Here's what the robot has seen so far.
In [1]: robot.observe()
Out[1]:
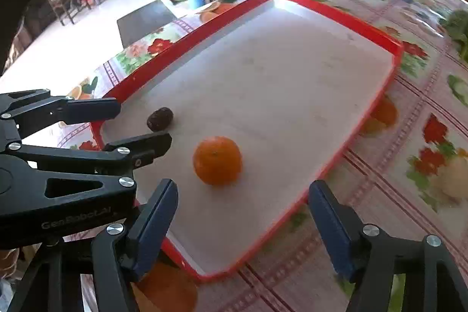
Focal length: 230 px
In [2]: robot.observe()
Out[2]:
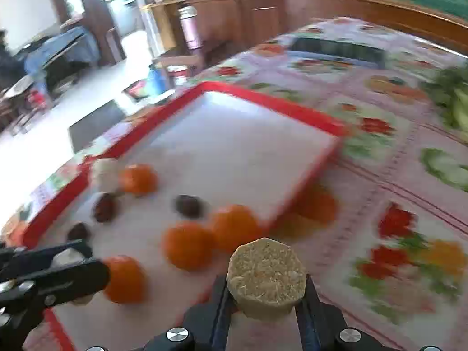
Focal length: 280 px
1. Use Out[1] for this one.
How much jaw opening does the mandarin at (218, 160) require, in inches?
1.4 in
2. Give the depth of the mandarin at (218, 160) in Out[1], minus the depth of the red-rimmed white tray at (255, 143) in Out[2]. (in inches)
-4.7 in
